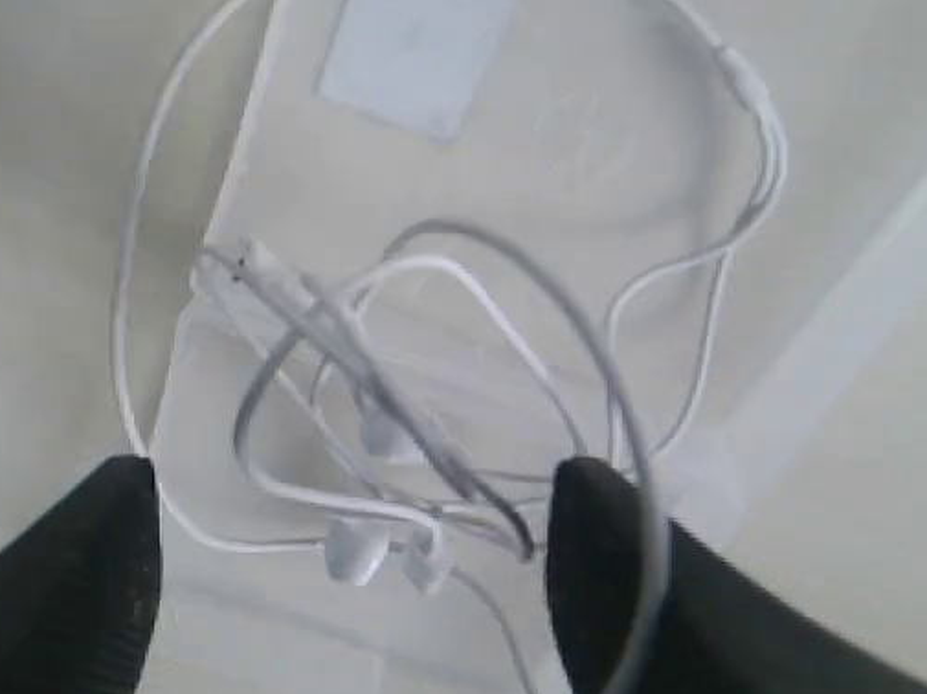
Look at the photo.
Prompt: the move, not forward, that aims the claw at the case @ (630, 87) (mm)? Say it as you would aloud.
Response: forty-six millimetres to the right, forty-nine millimetres up

Prompt: Along the approach direction, how far must the gripper still advance to reach the case @ (630, 87) (mm)? Say it as you would aloud.
Response: forty-five millimetres

